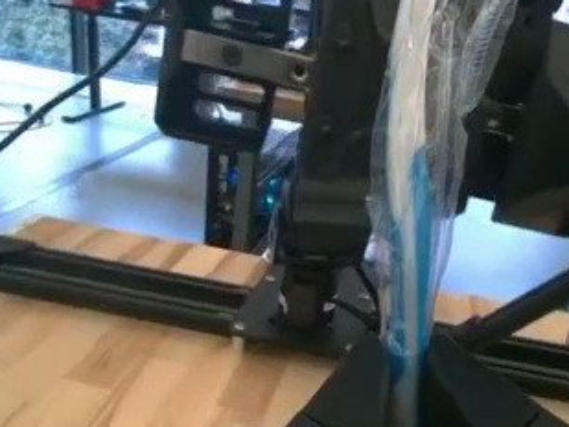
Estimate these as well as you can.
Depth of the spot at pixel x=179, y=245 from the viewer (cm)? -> 76.3
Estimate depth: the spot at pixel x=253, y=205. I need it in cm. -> 204.7
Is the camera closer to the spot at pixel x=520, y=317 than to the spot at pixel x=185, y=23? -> No.
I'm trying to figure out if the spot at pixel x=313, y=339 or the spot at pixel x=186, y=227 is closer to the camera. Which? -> spot at pixel x=313, y=339
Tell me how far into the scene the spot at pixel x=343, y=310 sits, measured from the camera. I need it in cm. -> 58.6
